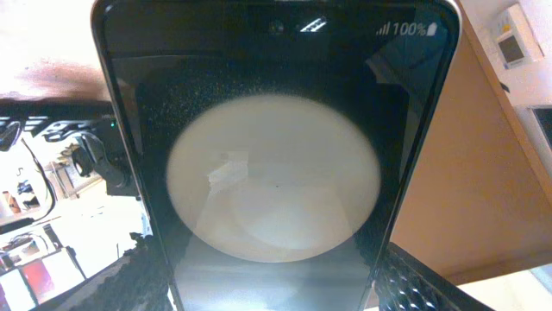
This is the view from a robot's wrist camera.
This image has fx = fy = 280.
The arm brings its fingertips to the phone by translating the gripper 0 inches to the right, 2 inches up and 0 inches back.
